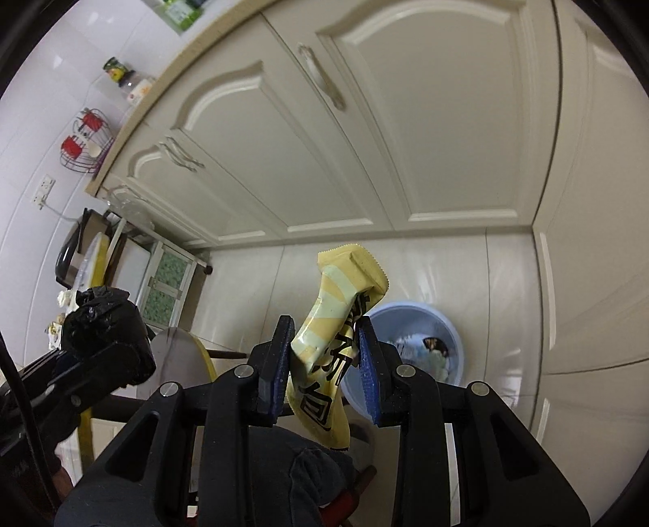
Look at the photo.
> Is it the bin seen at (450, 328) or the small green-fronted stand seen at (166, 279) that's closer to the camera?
the bin
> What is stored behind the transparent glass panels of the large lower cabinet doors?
The doors are opaque, not glass.
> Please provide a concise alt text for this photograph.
A robotic gripper operates in a kitchen with cream cabinets and a pale tiled floor.
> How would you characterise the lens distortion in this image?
Wide-angle, with visibly curved lines.
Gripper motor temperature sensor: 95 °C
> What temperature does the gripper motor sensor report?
The gripper motor sensor reports a temperature of 95 °C.
